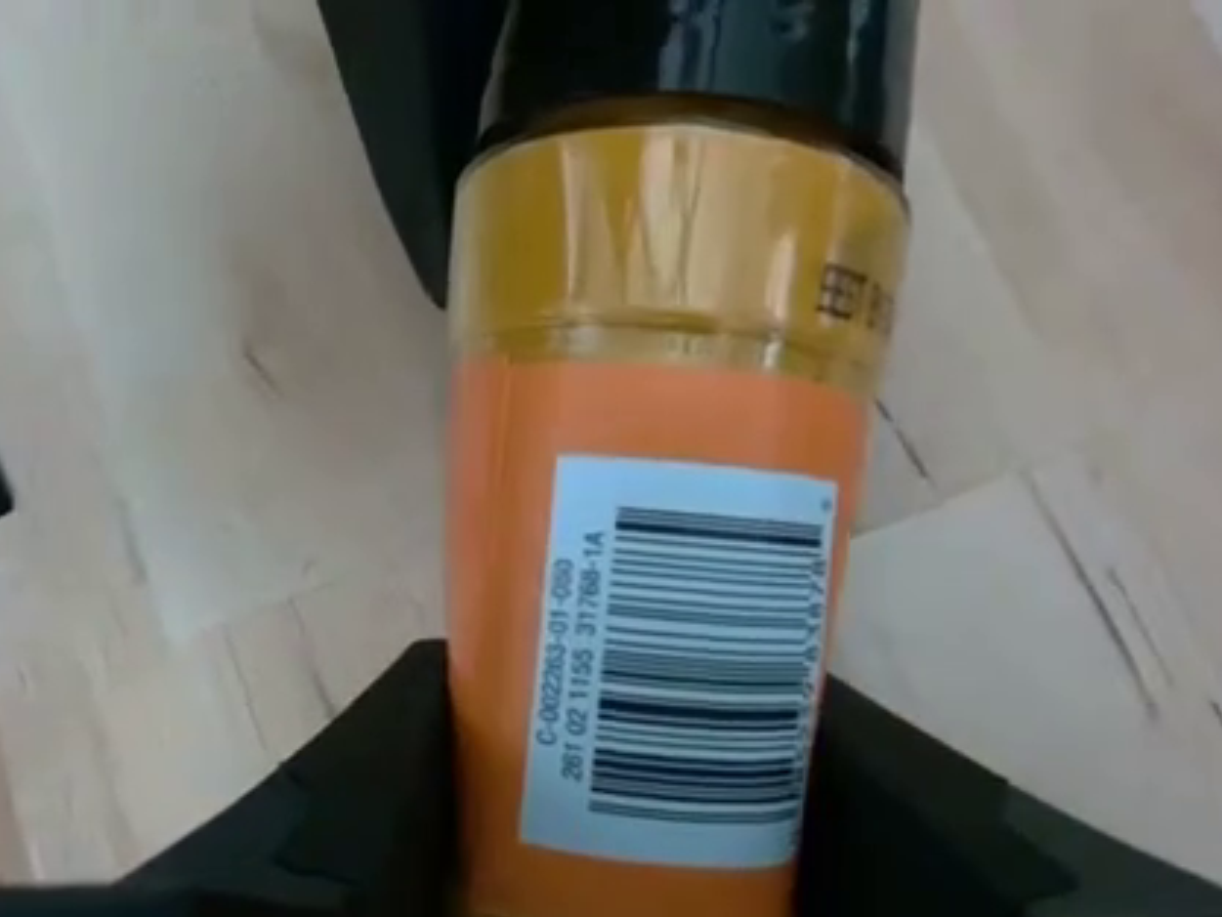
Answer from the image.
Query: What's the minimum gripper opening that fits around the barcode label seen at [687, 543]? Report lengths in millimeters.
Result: 24mm
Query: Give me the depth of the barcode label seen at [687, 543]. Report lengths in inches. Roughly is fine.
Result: 3in
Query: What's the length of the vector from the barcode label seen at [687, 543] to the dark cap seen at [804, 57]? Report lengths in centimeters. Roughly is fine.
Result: 4cm
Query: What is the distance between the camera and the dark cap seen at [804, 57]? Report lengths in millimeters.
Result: 76mm
